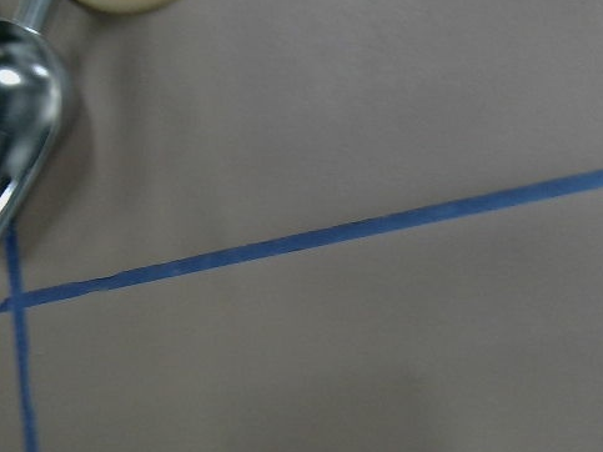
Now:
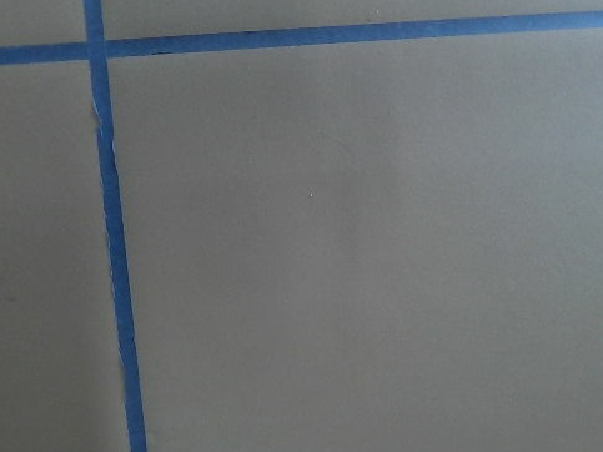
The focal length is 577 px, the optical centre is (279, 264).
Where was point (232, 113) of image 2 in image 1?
out of view
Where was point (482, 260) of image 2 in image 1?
out of view
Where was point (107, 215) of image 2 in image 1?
out of view
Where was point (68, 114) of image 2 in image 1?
out of view
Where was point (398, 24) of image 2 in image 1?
out of view
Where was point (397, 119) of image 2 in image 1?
out of view
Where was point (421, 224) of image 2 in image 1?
out of view
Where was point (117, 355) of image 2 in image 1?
out of view
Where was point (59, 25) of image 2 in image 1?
out of view
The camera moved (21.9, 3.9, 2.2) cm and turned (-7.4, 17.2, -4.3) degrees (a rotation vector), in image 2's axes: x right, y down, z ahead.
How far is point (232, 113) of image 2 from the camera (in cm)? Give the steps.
In image 1: out of view, so can't triangulate
Depth by eye: about 34.0 cm
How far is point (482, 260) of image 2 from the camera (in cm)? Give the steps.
In image 1: out of view, so can't triangulate
Depth by eye: about 36.1 cm
